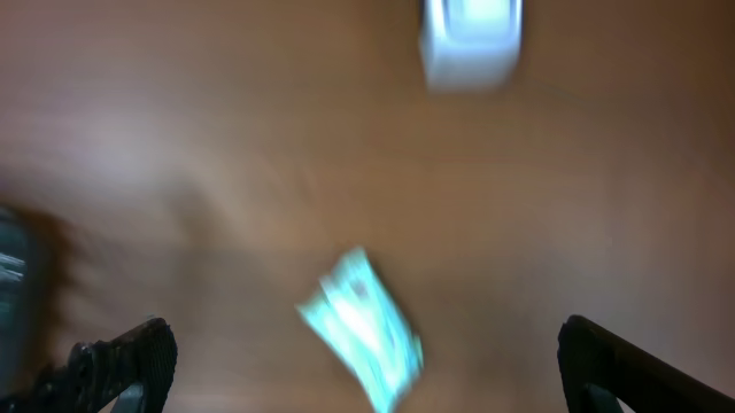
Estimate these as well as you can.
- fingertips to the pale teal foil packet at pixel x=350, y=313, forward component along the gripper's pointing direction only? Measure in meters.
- 0.193 m
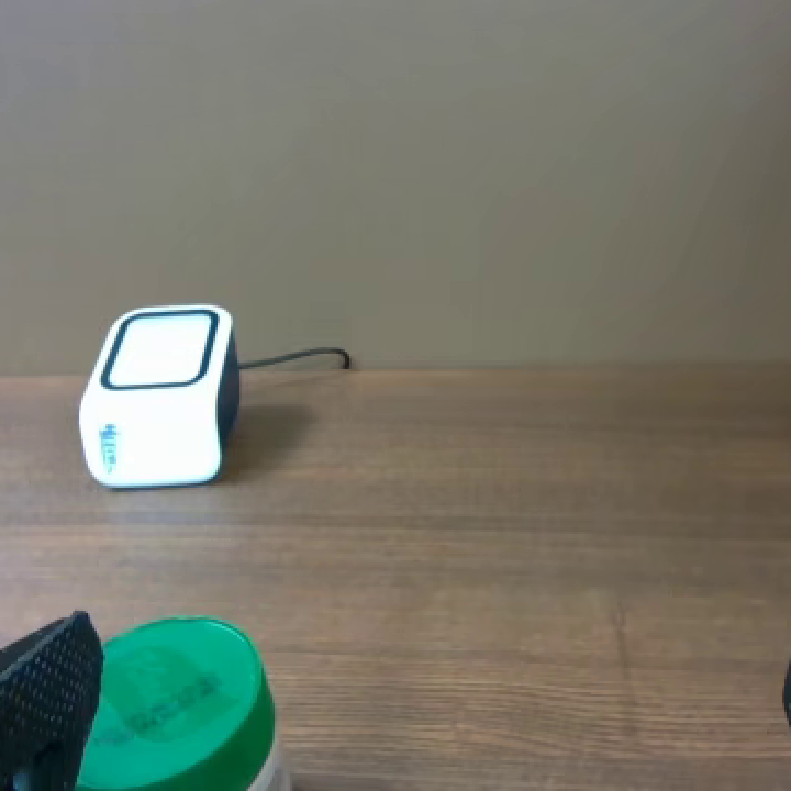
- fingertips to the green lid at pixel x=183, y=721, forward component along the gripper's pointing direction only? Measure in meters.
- 0.074 m
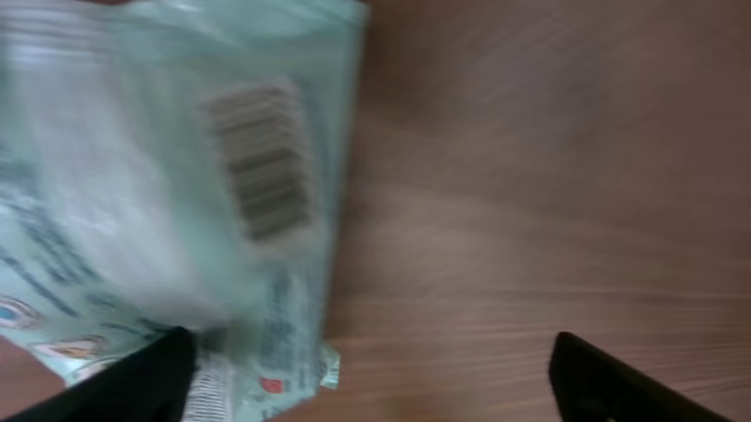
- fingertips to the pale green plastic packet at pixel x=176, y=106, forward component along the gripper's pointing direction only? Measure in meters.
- 0.009 m
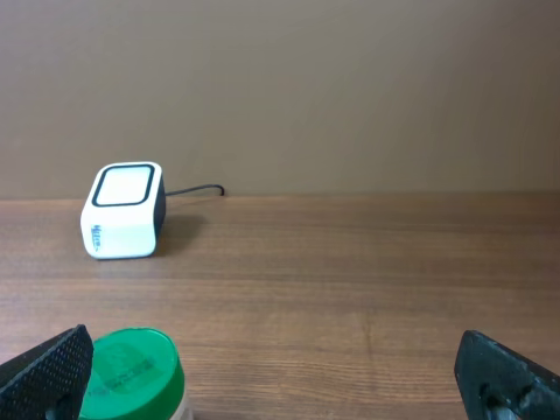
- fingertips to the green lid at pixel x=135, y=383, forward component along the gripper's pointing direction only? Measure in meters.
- 0.074 m
